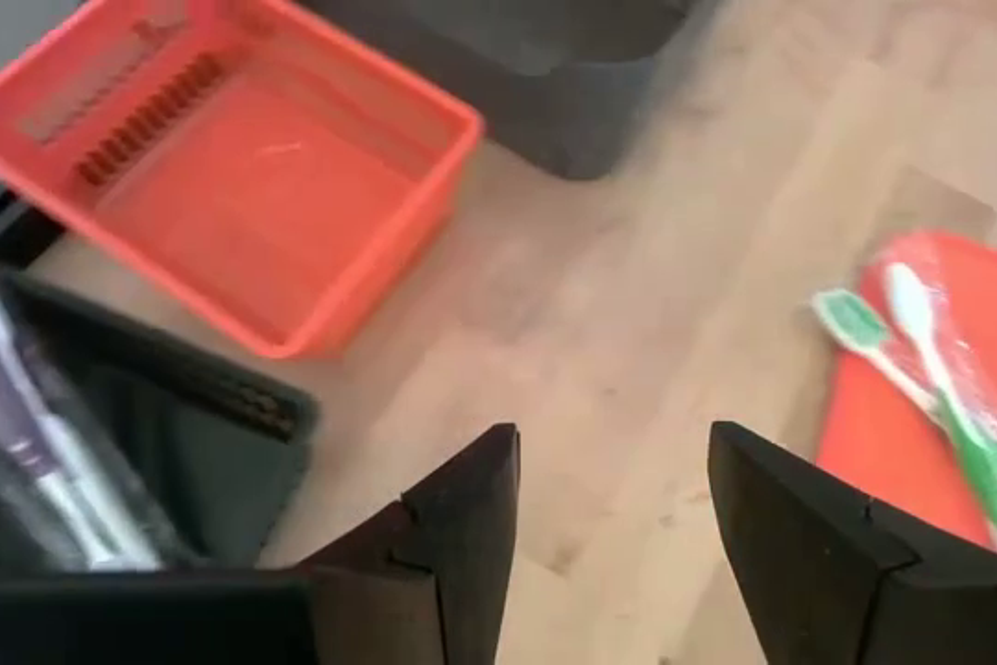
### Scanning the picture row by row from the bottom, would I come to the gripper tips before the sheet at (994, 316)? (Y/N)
Y

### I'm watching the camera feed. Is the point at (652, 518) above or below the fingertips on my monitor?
below

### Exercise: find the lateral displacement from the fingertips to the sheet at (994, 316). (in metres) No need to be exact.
0.19 m to the right

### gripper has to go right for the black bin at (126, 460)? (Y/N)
N

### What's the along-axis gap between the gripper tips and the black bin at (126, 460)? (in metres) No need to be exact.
0.08 m

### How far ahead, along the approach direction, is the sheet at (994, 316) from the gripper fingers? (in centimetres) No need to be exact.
16 cm

